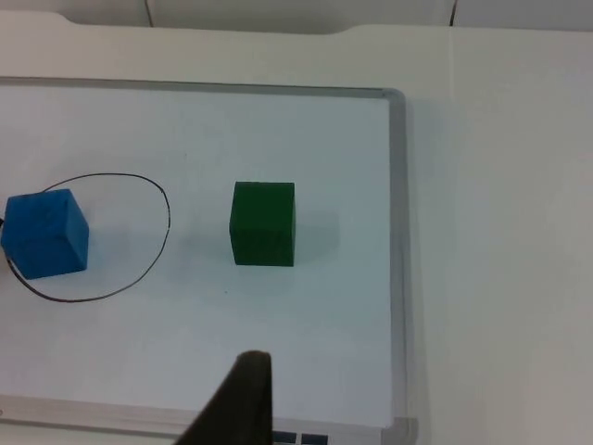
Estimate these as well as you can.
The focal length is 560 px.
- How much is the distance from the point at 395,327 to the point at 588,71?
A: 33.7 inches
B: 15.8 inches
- B
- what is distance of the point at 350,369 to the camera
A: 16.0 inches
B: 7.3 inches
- A
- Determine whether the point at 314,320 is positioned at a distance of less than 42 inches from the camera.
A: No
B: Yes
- B
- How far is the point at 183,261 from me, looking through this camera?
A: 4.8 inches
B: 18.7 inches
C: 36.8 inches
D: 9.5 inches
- B
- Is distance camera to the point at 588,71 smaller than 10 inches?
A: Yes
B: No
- B
